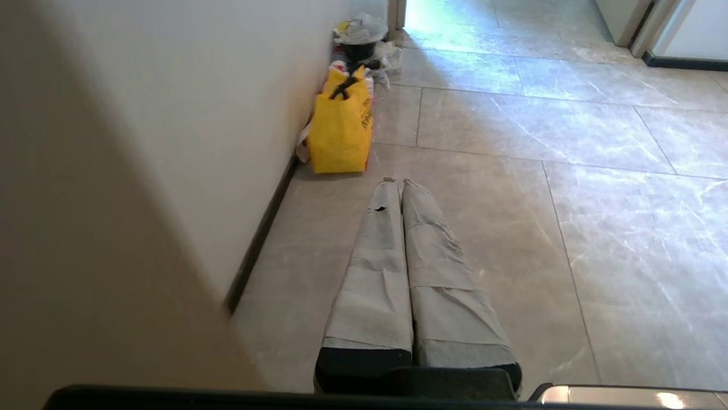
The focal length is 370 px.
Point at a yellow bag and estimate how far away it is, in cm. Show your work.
Position in the image: (339, 137)
Opposite edges: (338, 72), (341, 172)
Apparent size = √((341 − 338)² + (172 − 72)²) = 100 px
Actual size ≈ 30.2 cm
Distance = focal length × actual size ÷ apparent size = 370 × 30.2 ÷ 100 = 111.7 cm
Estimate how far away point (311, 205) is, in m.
1.051
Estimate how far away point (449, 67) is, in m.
1.644
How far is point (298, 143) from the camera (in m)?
1.144
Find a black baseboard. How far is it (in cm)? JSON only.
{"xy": [266, 221], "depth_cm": 97.2}
